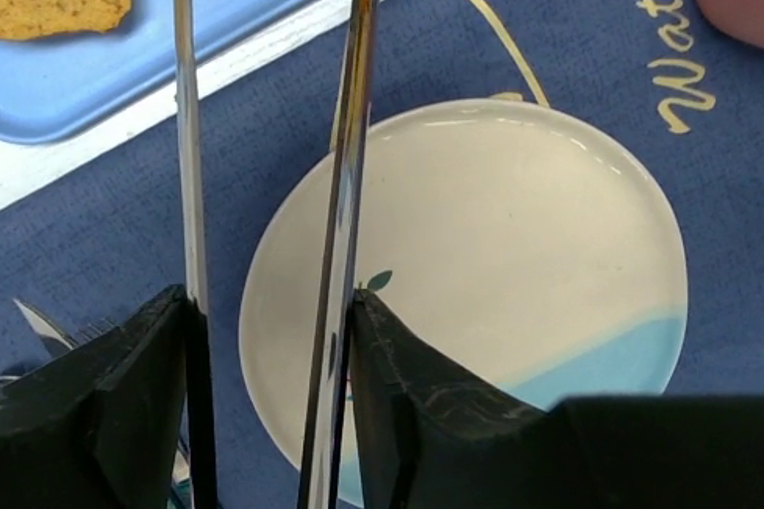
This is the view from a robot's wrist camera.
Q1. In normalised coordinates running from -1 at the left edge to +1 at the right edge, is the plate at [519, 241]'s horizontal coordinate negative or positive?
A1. positive

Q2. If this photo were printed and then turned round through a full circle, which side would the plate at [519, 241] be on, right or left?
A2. right

